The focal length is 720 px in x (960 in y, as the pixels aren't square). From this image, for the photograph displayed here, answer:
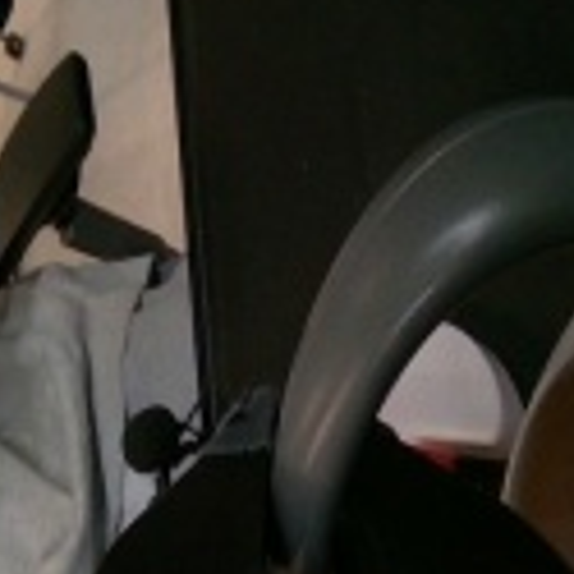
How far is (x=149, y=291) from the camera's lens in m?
0.711

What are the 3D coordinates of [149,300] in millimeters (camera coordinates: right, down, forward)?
(-132, 10, 689)

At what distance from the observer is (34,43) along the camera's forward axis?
95.71 inches

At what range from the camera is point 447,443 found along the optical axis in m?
0.236

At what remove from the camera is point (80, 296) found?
28.50 inches

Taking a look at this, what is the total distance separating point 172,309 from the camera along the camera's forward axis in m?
0.654

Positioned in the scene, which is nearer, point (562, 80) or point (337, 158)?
point (562, 80)

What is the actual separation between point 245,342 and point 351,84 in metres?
0.102

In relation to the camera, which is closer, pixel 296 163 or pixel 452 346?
pixel 452 346

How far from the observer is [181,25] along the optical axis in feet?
1.393

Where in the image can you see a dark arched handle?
(539, 231)

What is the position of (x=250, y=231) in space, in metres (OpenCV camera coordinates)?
(-0.018, -0.020, 0.352)

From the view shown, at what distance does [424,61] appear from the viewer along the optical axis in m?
0.289

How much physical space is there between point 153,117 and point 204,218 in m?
1.490

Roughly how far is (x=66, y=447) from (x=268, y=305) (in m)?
0.393

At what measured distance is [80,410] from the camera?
66.7 centimetres

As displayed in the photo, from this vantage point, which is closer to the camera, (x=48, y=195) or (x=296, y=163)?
(x=296, y=163)

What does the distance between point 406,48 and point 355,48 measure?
0.028m
